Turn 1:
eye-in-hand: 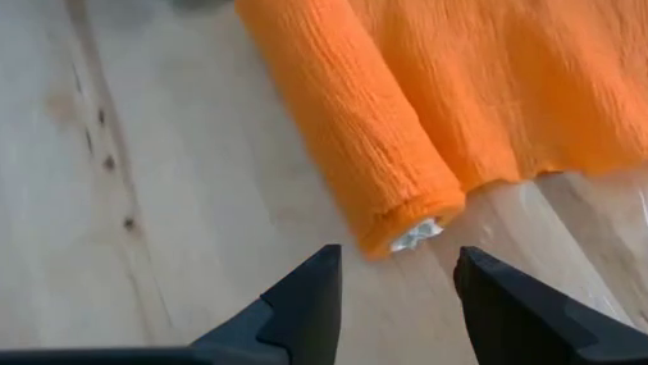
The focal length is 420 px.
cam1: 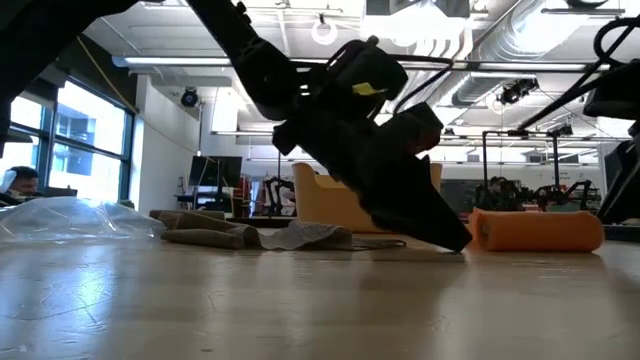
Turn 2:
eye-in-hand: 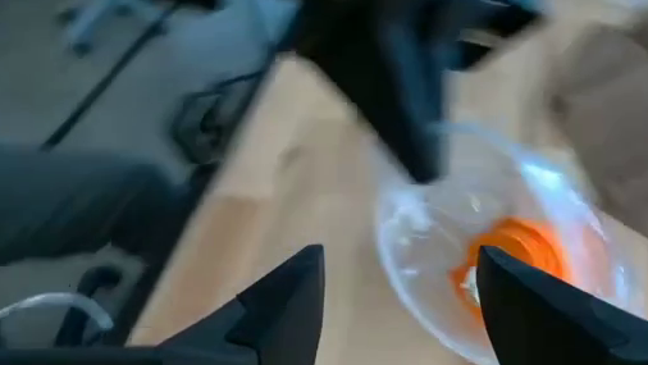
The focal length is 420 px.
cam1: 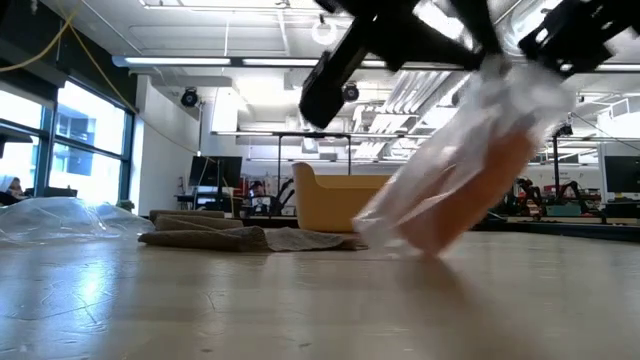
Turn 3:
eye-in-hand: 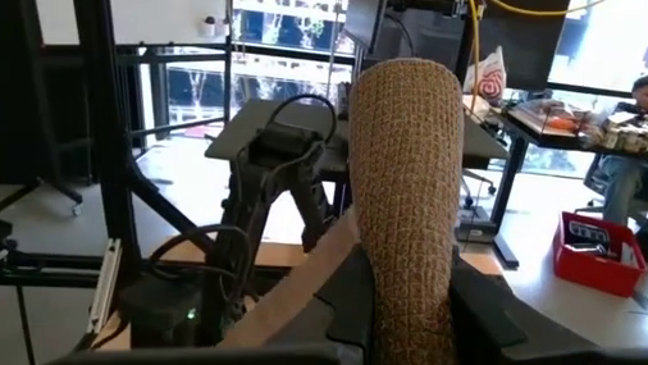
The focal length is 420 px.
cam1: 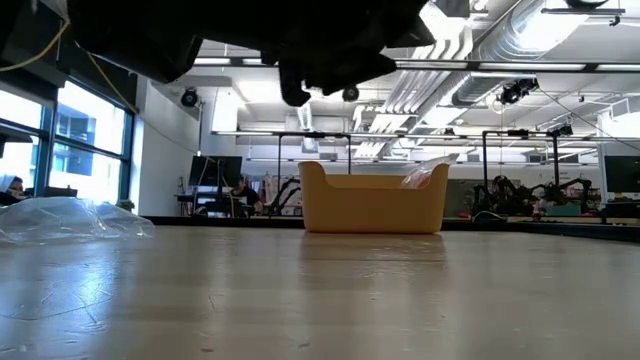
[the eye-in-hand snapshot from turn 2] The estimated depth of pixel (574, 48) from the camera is 35.5 cm.
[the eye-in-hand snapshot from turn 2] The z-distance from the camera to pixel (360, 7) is 15.2 cm.
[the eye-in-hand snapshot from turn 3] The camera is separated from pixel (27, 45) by 228.3 cm.
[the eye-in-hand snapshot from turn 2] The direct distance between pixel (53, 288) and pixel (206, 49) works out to 112.8 cm.
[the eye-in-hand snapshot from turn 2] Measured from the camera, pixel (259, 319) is 6.8 cm away.
